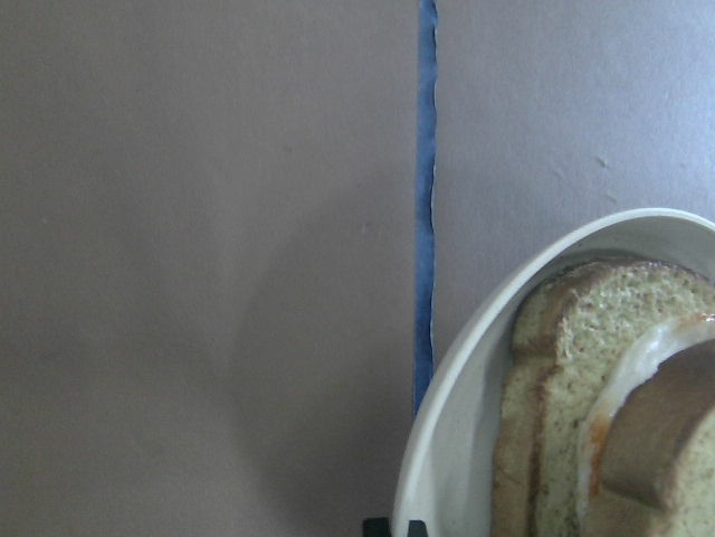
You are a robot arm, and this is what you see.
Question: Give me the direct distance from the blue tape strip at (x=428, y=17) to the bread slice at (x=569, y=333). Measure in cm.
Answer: That's roughly 15 centimeters.

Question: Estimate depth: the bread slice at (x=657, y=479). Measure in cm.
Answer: It's about 14 centimeters away.

